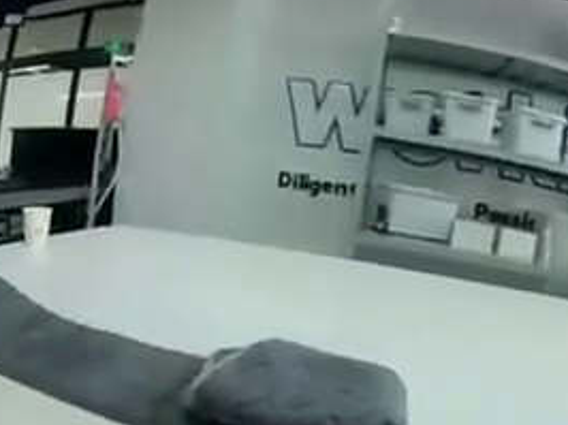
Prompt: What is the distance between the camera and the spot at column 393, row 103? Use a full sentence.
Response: From the lens, the spot at column 393, row 103 is about 235.9 centimetres away.

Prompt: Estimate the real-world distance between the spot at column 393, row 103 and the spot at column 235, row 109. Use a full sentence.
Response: From the spot at column 393, row 103 to the spot at column 235, row 109 it is 109.1 centimetres.

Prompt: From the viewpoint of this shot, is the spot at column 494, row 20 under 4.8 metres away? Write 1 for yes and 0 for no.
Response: 1

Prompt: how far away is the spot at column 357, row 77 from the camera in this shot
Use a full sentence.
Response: Seen from the camera, the spot at column 357, row 77 lies at a depth of 284.5 centimetres.

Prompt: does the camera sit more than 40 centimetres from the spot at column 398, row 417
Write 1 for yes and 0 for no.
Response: 0

